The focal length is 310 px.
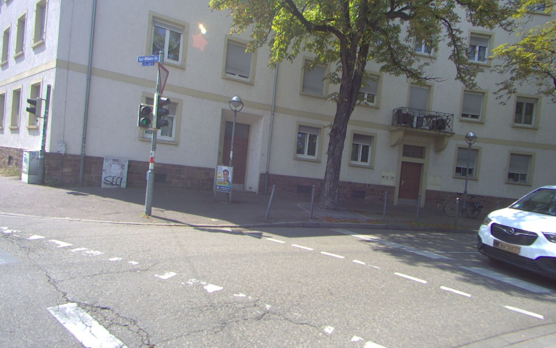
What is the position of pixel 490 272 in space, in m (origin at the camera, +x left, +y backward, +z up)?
(-4.02, -5.72, -1.79)

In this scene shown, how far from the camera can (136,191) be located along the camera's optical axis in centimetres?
1107

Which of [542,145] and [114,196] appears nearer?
[114,196]

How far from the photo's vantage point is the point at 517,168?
1697 centimetres

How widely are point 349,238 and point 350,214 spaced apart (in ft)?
12.5

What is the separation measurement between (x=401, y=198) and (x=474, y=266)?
35.8ft

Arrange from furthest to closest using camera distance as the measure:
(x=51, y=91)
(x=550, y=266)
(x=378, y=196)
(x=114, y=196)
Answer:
(x=378, y=196)
(x=51, y=91)
(x=114, y=196)
(x=550, y=266)

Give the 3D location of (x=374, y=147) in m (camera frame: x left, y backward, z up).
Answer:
(-5.03, -15.95, 1.32)

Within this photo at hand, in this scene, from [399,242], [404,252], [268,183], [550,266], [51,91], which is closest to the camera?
[550,266]

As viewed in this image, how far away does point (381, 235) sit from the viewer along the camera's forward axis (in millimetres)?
8641

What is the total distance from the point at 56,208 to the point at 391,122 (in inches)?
578

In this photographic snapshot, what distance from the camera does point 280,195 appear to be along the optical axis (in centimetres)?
1441

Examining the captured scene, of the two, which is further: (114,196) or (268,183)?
(268,183)

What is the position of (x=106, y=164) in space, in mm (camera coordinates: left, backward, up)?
(6139, -11045, 324)

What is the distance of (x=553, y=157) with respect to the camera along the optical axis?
54.8 ft

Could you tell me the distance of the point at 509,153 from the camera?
16762 millimetres

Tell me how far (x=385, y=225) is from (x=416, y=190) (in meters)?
7.94

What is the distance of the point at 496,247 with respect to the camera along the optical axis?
579 cm

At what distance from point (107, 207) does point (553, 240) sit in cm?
995

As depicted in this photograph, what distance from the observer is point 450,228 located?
10888 millimetres

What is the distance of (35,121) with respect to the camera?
11.9m

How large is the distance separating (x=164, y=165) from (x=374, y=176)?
10.3 meters

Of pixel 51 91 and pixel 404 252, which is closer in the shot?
pixel 404 252
